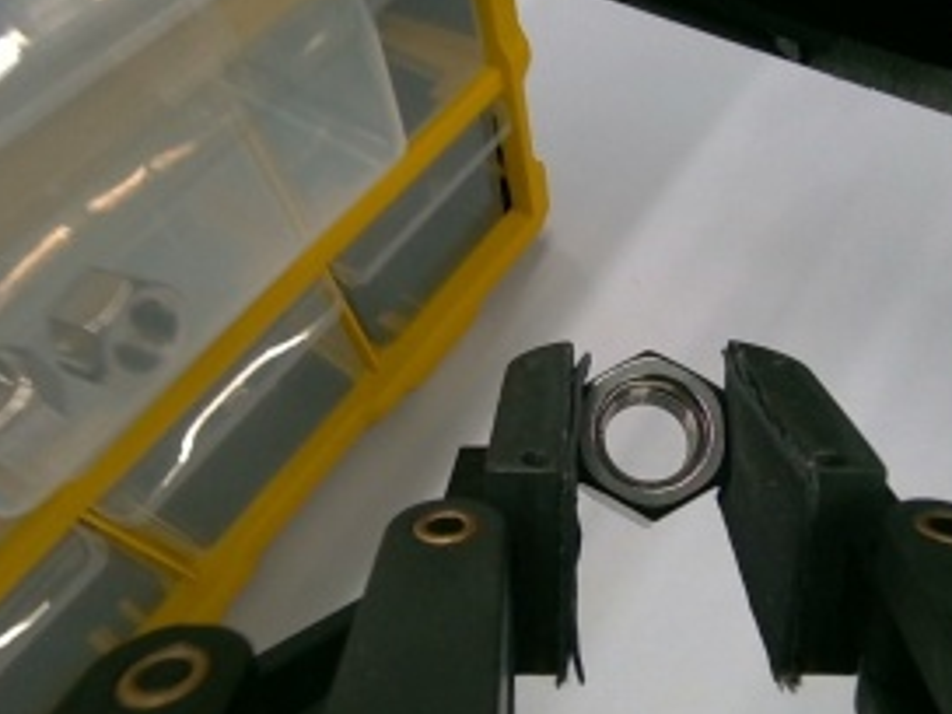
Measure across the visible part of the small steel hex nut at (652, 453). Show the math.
Physical size ≈ 2.0 cm
Endpoints: (652, 355), (652, 516)
Size in the image = 516 - 355 = 161 px
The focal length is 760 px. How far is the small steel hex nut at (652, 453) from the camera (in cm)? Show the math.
Distance from the camera = focal length · physical size / size in the image = 760 · 2.0 / 161 = 9.4 cm
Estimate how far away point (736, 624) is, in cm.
32.0
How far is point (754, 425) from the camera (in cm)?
8.8
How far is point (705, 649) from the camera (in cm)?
31.6
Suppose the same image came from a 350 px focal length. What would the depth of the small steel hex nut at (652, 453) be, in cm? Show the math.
Distance from the camera = focal length · physical size / size in the image = 350 · 2.0 / 161 = 4.3 cm
